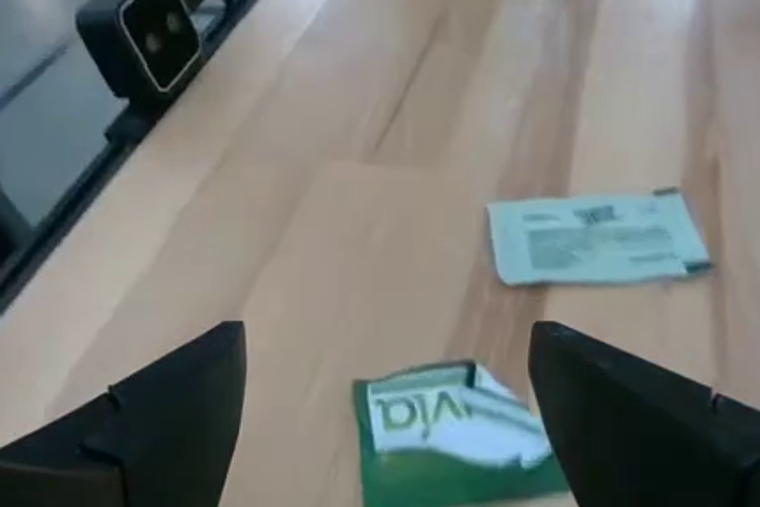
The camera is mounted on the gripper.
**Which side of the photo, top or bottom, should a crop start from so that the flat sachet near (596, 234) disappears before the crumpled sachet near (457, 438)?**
top

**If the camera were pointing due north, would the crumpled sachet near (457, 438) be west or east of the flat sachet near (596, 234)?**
west

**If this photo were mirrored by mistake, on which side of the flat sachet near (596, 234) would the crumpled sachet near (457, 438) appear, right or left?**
right

